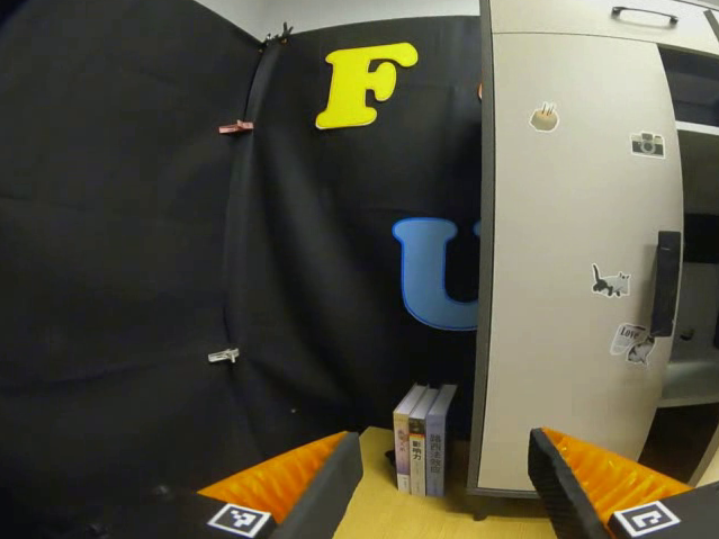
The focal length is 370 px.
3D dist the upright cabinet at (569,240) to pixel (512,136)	17.2 cm
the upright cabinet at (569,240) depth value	38.9 cm
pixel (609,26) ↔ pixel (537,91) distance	20.1 cm
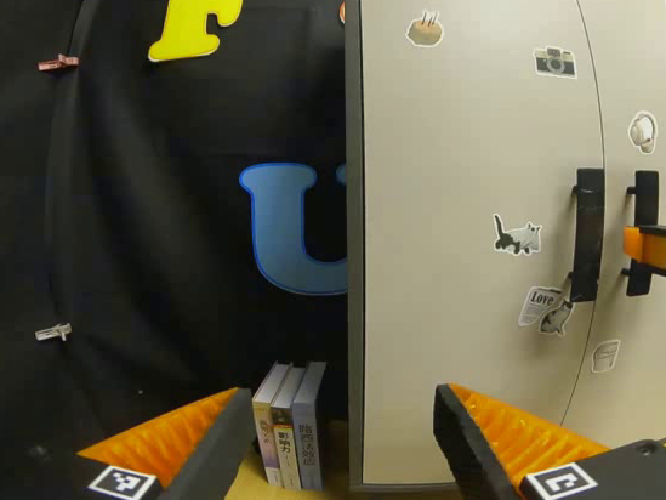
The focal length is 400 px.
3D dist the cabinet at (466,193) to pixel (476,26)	20.6 cm
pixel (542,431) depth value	9.8 cm
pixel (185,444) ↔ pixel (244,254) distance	73.7 cm
